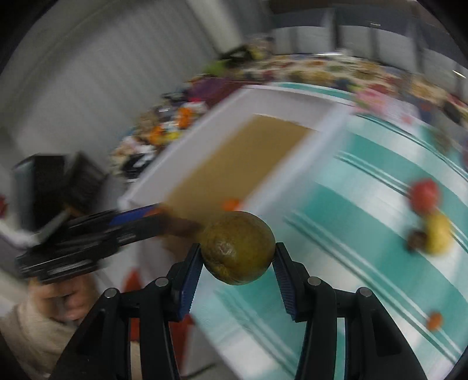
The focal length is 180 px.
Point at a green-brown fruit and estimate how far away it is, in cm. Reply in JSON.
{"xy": [237, 244], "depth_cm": 9.2}
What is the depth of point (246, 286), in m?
0.27
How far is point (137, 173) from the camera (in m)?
0.70
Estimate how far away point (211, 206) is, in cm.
38.7
